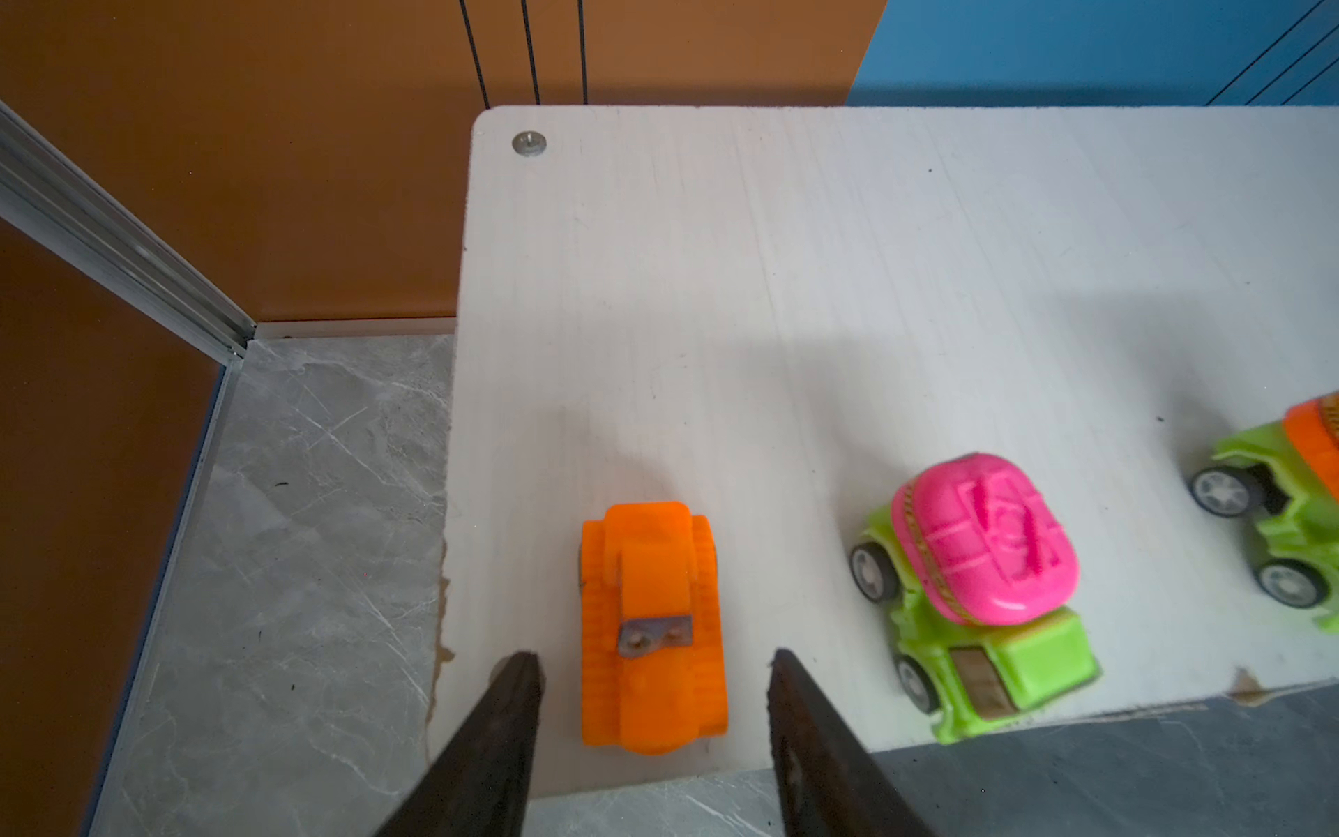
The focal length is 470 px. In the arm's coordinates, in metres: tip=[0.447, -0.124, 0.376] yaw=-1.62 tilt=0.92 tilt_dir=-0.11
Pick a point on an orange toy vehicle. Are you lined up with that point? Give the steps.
Orange toy vehicle: at (653, 580)
Where the gripper would land, going straight down: (649, 680)
Error right in the image: about -0.001 m
Error up in the image: about 0.015 m
Image right, in the arm's axes = (cos(yaw), sin(yaw)) = (cos(-1.62), sin(-1.62)) = (-0.049, -0.999)
Image up, in the arm's axes = (-sin(yaw), cos(yaw)) = (0.999, -0.049)
Move = error right * image right + error up * image up = -0.001 * (-0.049, -0.999) + 0.015 * (0.999, -0.049) = (0.015, 0.000) m
Target = tip + move = (0.447, -0.124) + (0.015, 0.000) = (0.462, -0.124) m
Distance to move = sqrt(0.015^2 + 0.000^2) = 0.015 m
Lined up (within 0.02 m)? 0.015 < 0.02, so yes
